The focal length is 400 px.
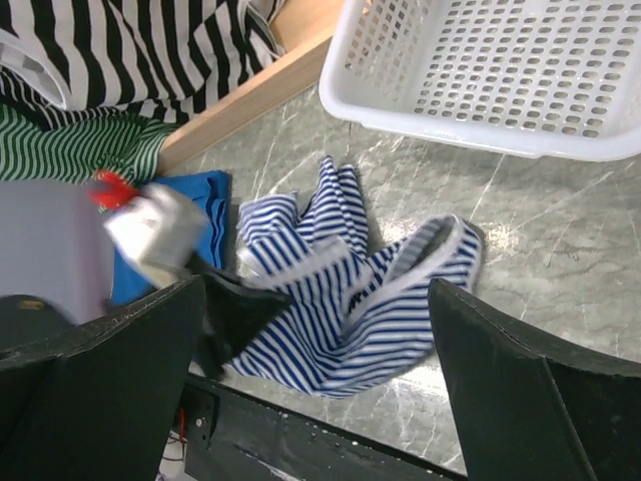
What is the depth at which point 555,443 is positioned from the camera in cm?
6.7

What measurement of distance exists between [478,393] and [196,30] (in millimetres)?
627

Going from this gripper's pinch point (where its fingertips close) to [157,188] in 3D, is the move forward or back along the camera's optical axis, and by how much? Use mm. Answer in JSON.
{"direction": "forward", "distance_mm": 92}

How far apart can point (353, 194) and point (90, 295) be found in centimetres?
61.1

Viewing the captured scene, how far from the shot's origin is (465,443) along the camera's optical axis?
110mm

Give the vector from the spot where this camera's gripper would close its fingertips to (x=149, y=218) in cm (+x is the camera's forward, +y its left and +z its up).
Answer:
(8.2, 10.0, 3.0)

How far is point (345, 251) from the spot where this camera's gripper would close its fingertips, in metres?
0.21

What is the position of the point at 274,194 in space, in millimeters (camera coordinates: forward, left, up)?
(520, 70, 58)

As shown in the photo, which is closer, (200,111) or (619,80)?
(619,80)

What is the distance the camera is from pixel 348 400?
0.42m

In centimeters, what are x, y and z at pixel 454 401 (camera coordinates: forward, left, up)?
(12.0, -3.9, -5.0)

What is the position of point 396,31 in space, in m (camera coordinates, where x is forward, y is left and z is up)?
(0.385, -0.067, 0.204)

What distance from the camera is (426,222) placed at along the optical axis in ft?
1.23

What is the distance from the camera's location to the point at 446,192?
15.25 inches

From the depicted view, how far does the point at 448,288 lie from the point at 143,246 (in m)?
0.18

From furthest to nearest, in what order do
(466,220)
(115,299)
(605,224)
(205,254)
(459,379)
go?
(115,299) → (205,254) → (466,220) → (605,224) → (459,379)

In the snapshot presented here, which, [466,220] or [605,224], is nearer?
[605,224]

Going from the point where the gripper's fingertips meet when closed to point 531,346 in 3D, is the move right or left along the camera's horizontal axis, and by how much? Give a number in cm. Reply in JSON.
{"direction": "right", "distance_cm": 4.8}

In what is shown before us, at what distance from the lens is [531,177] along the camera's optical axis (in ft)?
1.13

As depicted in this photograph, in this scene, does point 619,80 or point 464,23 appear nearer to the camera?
point 619,80

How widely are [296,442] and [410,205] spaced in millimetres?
294

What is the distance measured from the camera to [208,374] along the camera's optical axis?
294mm

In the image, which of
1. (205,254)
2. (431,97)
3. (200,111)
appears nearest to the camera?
(431,97)

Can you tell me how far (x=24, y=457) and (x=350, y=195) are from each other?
38.4 cm

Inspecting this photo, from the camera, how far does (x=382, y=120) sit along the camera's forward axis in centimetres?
31.6

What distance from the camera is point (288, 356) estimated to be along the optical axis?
1.181 feet

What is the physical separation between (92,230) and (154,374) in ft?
2.53
